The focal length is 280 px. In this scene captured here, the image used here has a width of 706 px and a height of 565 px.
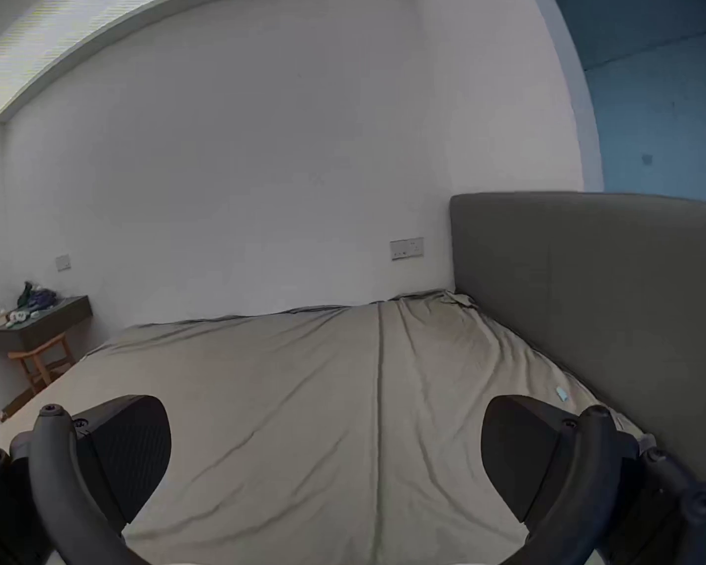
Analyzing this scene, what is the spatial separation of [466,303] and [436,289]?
27.2 centimetres

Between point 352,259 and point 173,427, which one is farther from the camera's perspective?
point 352,259

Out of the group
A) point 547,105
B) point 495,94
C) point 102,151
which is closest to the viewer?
point 547,105

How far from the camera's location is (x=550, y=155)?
0.675m

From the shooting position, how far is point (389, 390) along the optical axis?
2.554 ft

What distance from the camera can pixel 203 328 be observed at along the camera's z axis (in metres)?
1.319

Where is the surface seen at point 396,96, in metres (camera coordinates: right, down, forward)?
(0.246, -0.938, 1.222)

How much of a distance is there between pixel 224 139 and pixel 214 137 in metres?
0.058

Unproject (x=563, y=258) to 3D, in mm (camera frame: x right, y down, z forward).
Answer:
(589, -58, 647)

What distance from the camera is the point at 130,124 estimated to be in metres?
1.070

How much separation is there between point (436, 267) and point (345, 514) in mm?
1278

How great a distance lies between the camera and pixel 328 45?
110.3 cm

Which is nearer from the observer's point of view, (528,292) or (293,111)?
(528,292)

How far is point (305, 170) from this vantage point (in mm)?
1283

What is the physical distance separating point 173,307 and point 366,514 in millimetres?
1468

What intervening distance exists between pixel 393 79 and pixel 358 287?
1117 mm

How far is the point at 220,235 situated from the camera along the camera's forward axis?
1318mm

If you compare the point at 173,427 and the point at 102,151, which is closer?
the point at 173,427

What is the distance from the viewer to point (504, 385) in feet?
2.315

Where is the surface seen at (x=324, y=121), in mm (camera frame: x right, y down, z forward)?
(-127, -785, 1225)

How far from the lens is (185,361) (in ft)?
3.261

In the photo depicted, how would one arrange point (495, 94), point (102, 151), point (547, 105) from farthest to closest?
point (102, 151) → point (495, 94) → point (547, 105)

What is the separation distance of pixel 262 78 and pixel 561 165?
4.469ft
